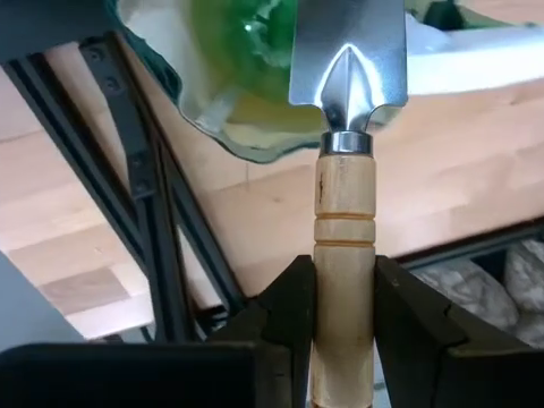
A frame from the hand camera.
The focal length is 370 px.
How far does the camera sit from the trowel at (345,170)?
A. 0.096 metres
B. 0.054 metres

A.

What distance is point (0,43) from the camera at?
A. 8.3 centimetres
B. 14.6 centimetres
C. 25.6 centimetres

C.

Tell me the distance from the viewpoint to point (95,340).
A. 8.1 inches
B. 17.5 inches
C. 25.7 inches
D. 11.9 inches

B.

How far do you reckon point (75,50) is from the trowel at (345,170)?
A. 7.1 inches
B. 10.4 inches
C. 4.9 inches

B.

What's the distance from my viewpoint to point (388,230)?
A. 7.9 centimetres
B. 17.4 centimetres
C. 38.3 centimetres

C.

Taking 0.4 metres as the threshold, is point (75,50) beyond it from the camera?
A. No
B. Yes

A.

